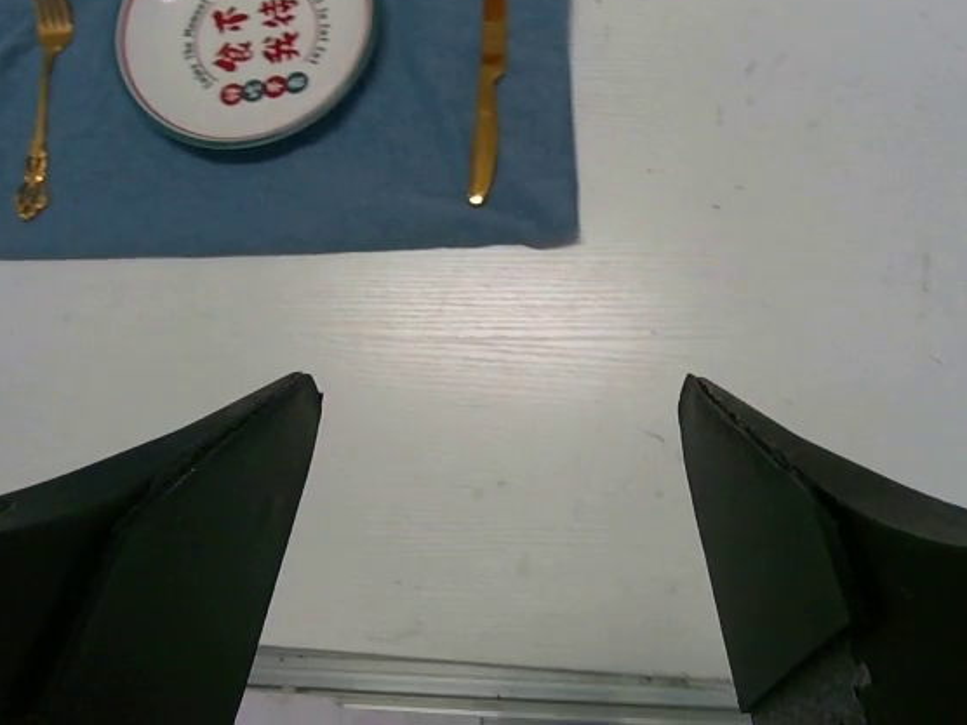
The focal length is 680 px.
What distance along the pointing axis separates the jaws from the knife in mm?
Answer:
406 mm
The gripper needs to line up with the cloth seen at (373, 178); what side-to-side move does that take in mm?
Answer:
Left 104 mm
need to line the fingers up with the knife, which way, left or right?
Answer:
Left
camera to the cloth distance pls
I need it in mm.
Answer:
482 mm
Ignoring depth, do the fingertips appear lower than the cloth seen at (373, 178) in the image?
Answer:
Yes
